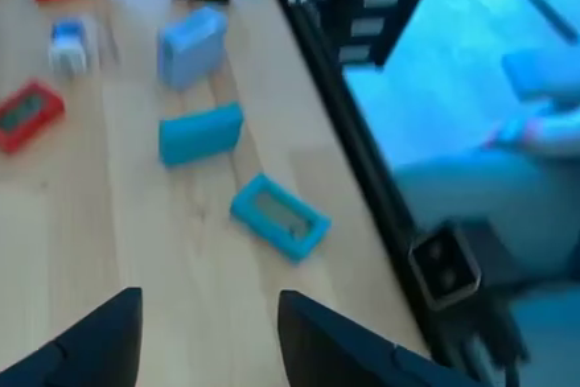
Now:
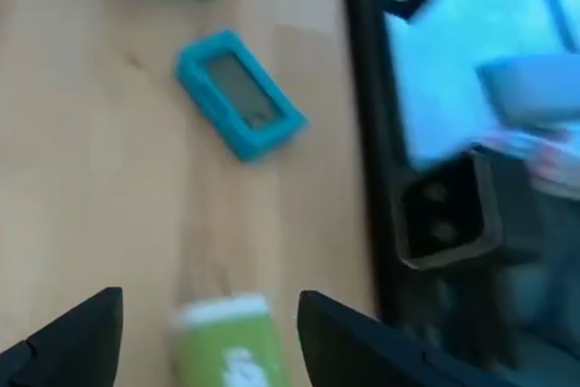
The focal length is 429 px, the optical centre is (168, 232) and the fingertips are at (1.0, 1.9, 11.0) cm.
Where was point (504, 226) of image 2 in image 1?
[481, 269]
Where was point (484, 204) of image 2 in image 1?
[466, 256]
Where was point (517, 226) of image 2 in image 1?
[494, 265]
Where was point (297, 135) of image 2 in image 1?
[328, 232]
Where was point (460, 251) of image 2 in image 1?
[463, 291]
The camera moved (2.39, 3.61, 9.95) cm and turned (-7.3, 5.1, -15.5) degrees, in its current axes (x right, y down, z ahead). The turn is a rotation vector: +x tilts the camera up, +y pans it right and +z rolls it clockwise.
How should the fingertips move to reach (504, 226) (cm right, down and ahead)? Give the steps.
In image 1: (481, 269)
Lens distortion: small
Corrected for the turn = (481, 269) rotated by (7.3, -5.1, 15.5) degrees = (410, 286)
Parallax in x = 410 - 504 = -94 px
Pixels from centre = 410 - 168 = 242 px
Depth = (focal length × move right - pixels from centre × move ahead) / parallax = (429 × 2.39 - 242 × 9.95) / (-94) = (1025.31 - 2407.9) / (-94) = -1382.59 / (-94) = 14.7 cm
Right of the camera = (x - centre x) × depth / focal length = (504 - 168) × 14.7 / 429 = 11.5 cm
Down from the camera = (y - centre y) × depth / focal length = (226 - 232) × 14.7 / 429 = -0.2 cm
Offset = (right, down, depth) - fingertips = (11.5, -0.2, 14.7) - (1.0, 1.9, 11.0) = (10.5, -2.1, 3.7) cm
Between the fingers? no
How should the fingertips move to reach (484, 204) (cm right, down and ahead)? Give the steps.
In image 1: (466, 256)
Lens distortion: small
Corrected for the turn = (466, 256) rotated by (7.3, -5.1, 15.5) degrees = (402, 271)
Parallax in x = 402 - 484 = -82 px
Pixels from centre = 402 - 168 = 234 px
Depth = (focal length × move right - pixels from centre × move ahead) / parallax = (429 × 2.39 - 234 × 9.95) / (-82) = (1025.31 - 2328.3) / (-82) = -1302.99 / (-82) = 15.9 cm
Right of the camera = (x - centre x) × depth / focal length = (484 - 168) × 15.9 / 429 = 11.7 cm
Down from the camera = (y - centre y) × depth / focal length = (204 - 232) × 15.9 / 429 = -1.0 cm
Offset = (right, down, depth) - fingertips = (11.7, -1.0, 15.9) - (1.0, 1.9, 11.0) = (10.7, -2.9, 4.9) cm
Between the fingers? no
